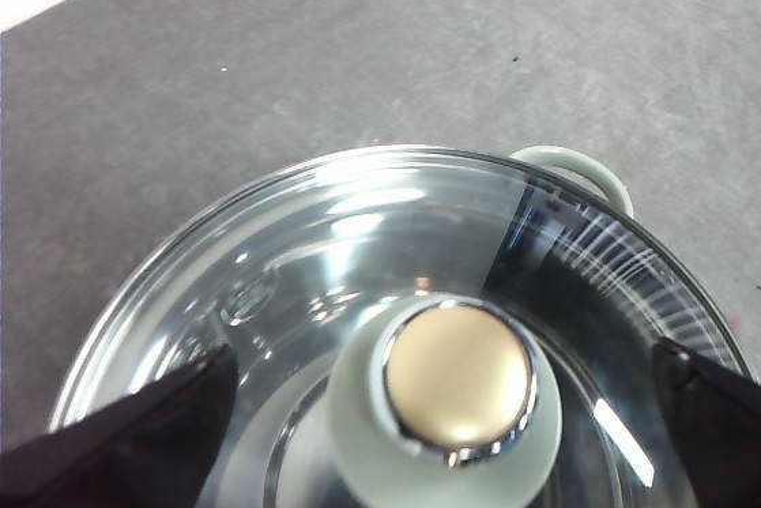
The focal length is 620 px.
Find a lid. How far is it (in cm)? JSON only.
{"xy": [388, 259], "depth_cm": 28.3}
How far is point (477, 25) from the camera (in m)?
0.515
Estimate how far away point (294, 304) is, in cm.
26.9
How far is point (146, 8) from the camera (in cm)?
47.9
